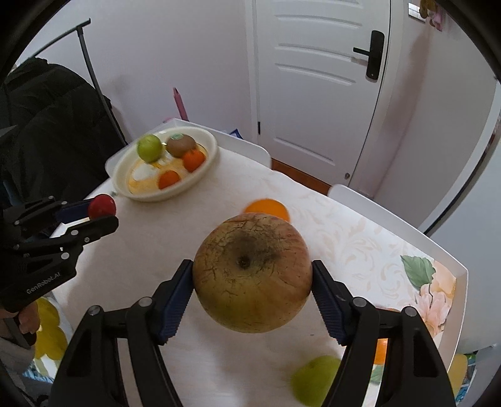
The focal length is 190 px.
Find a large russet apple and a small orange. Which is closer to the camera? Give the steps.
Large russet apple: pixel (253, 274), depth: about 9.0 cm
Small orange: pixel (270, 207), depth: about 20.6 cm
Comparison: 9.0 < 20.6
Answer: large russet apple
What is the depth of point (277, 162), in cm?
146.1
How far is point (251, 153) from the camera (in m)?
0.307
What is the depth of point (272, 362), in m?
0.145
